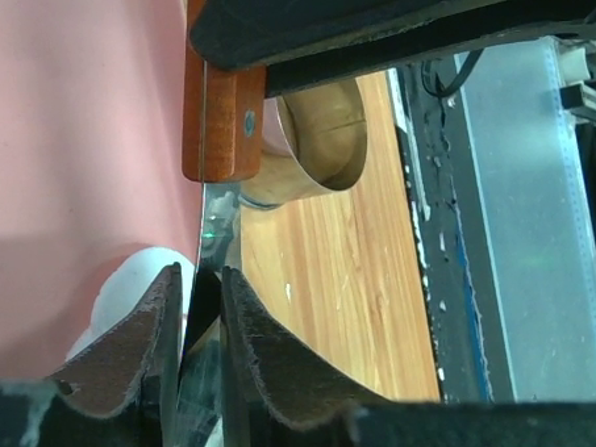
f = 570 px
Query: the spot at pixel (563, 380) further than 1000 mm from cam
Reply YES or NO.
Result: NO
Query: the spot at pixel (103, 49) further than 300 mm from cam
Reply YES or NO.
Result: NO
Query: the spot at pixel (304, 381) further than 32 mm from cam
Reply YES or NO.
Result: YES
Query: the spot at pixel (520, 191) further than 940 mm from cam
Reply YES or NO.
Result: NO
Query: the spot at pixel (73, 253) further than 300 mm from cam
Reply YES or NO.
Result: NO
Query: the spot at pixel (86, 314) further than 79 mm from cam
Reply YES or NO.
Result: YES
